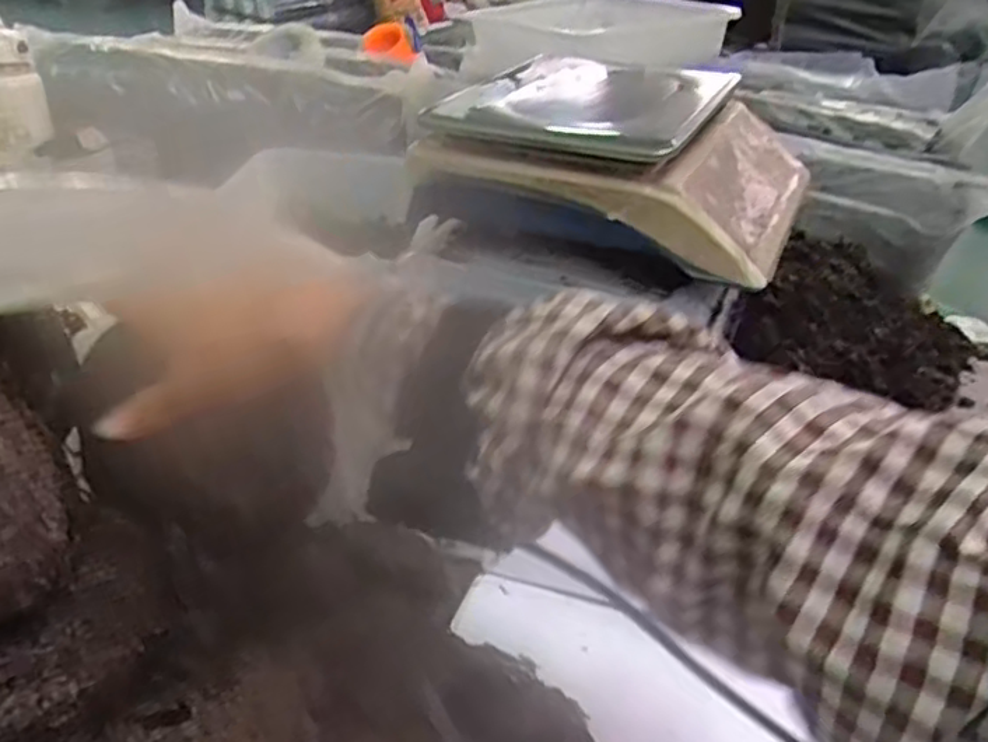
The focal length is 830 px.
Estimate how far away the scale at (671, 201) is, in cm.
82.8
